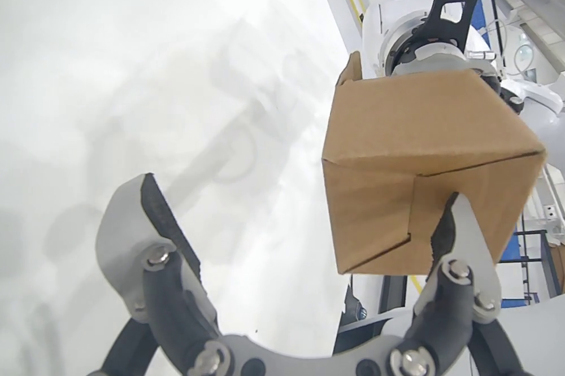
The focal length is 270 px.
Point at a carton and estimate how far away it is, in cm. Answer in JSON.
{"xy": [409, 140], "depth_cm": 10.8}
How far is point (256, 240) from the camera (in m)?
0.29
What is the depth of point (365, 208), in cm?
12.2
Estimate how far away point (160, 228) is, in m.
0.09
